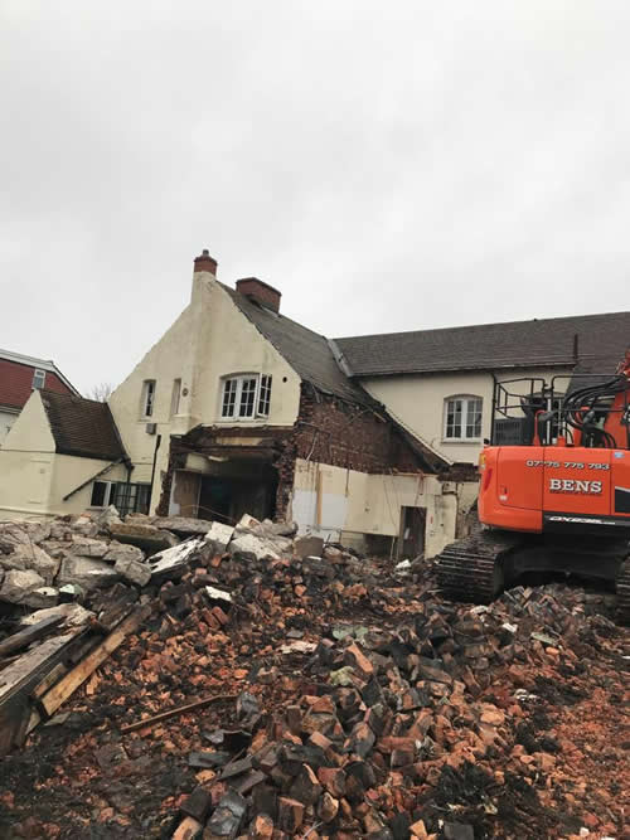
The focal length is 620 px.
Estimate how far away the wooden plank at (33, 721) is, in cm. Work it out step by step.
Edge pixels: (36, 710), (27, 734)
True size ≈ 22.6 cm
Size in the image = √((36 - 27)² + (734 - 710)²) = 26 px
Distance = focal length × true size / size in the image = 620 × 22.6 / 26 = 538.9 cm
